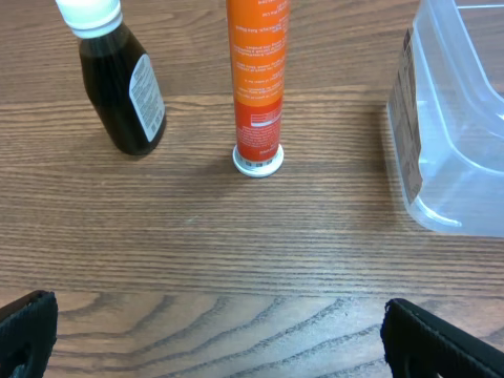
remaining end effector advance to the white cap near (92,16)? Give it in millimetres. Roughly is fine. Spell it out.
one hundred eighteen millimetres

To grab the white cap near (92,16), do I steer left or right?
left

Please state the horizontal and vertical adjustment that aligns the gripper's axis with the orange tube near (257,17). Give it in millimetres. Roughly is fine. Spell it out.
right sixteen millimetres, then up seventy-five millimetres

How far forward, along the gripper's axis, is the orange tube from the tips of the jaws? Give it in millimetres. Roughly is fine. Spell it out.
eighty-three millimetres

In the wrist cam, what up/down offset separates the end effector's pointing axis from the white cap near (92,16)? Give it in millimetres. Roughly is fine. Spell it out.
up seventy-six millimetres

